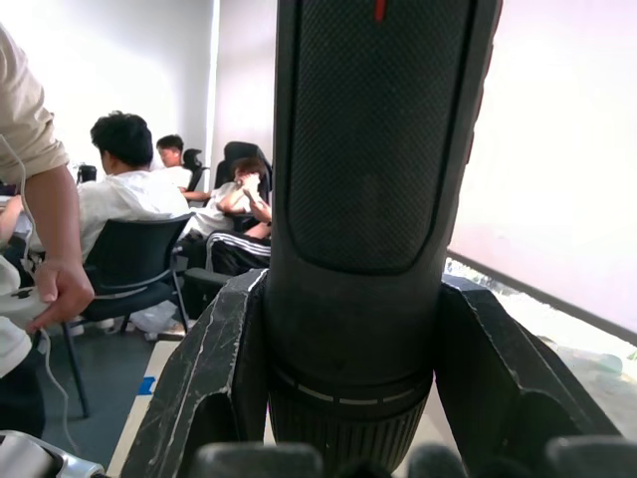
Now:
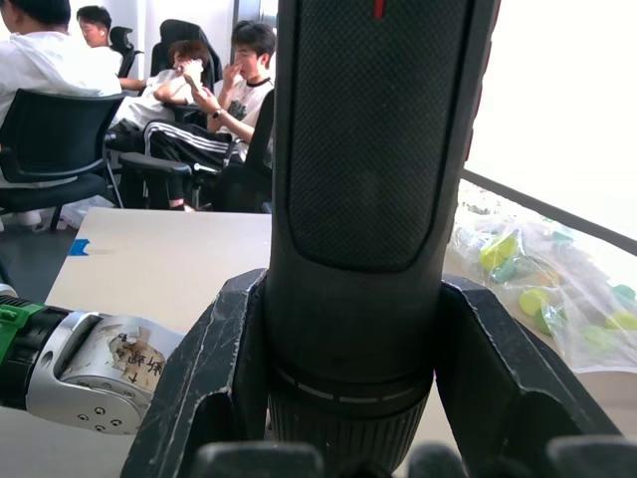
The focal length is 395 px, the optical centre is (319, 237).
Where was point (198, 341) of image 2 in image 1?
on the gripper
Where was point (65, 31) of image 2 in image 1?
[147, 169]
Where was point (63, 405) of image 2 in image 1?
out of view
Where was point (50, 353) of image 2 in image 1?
out of view
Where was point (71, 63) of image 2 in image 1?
[150, 194]
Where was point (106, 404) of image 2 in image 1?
out of view
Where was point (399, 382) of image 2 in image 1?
on the gripper
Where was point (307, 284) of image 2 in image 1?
on the gripper
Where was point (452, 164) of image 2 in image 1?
on the gripper
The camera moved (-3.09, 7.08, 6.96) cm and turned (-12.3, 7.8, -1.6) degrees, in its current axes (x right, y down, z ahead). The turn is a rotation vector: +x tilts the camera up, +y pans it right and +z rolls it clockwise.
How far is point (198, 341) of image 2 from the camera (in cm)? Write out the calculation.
In image 1: it moves with the camera, so can't triangulate
Depth by eye ≈ 6.5 cm
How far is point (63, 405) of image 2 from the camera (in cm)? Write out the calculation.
In image 1: out of view, so can't triangulate
Depth by eye ≈ 19.8 cm
